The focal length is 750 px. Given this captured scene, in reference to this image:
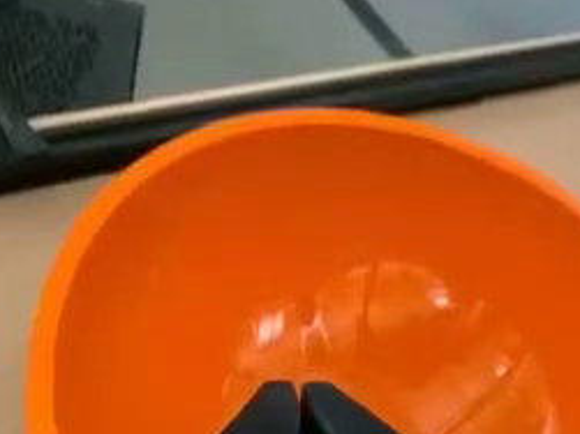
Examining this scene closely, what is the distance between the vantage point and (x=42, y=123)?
358 mm

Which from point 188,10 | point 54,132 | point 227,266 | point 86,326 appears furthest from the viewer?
point 188,10

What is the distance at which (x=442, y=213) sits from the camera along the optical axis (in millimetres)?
298

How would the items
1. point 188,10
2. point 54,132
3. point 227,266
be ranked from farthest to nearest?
point 188,10, point 54,132, point 227,266

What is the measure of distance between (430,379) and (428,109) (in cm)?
21.2

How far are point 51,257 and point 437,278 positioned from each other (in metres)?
0.166

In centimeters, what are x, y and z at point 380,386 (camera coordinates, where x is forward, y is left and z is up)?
(29.5, -3.5, -6.8)

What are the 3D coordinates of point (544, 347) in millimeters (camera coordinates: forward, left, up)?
(293, -97, -51)

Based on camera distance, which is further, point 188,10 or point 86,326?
point 188,10

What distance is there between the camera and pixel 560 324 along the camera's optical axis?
29.0cm

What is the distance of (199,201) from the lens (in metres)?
0.259

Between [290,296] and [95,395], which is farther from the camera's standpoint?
[290,296]

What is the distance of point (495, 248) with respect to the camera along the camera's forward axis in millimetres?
298

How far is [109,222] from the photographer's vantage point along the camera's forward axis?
0.219 meters

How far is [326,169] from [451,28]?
1.811 meters

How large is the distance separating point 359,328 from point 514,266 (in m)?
0.064

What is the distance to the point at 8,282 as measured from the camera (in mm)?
311

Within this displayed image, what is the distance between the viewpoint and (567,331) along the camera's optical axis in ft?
0.948

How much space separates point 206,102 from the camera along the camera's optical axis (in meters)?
0.399

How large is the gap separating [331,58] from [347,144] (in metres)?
1.550

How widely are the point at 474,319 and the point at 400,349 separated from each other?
0.103ft

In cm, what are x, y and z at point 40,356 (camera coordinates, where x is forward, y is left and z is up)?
(18.4, 6.4, -3.6)

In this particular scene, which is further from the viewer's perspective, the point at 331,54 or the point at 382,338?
the point at 331,54
